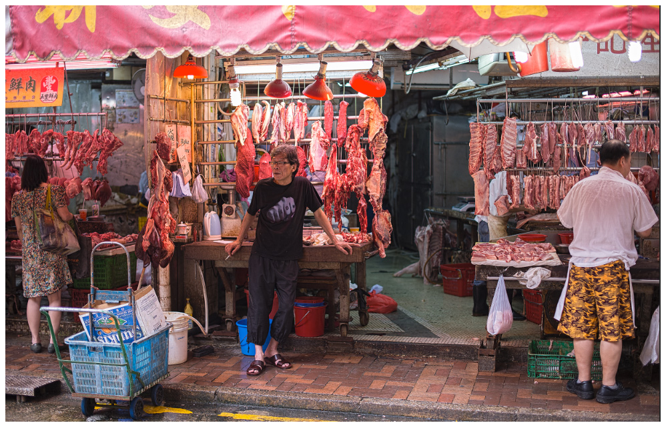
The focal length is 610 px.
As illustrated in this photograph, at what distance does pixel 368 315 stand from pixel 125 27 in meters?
4.84

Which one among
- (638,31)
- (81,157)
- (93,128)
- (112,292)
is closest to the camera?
(638,31)

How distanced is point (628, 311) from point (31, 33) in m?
5.60

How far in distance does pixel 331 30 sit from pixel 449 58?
145 inches

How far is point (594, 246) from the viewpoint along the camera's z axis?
5.25 metres

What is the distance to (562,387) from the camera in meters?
5.60

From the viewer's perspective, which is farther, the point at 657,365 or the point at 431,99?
the point at 431,99

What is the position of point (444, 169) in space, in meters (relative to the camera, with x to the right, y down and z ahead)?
(2.40, -0.96, 13.12)

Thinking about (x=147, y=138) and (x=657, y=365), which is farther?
(x=147, y=138)

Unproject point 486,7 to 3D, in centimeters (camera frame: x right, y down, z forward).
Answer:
(116, -157, 461)

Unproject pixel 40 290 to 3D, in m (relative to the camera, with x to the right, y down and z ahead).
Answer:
(-3.29, 0.87, 6.83)

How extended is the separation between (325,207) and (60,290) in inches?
126

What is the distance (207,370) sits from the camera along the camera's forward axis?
20.4 ft

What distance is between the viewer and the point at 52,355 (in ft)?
22.4

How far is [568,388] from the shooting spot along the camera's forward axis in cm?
550

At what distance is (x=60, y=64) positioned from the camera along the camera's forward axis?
7879mm

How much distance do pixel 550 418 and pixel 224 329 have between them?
157 inches

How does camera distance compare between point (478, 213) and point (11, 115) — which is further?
point (11, 115)

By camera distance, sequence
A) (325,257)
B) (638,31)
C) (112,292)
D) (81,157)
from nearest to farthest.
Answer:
(638,31), (112,292), (325,257), (81,157)

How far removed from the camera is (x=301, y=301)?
6895 millimetres

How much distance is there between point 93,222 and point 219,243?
2431mm

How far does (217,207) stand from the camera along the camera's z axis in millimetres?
7992

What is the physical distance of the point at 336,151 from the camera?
282 inches
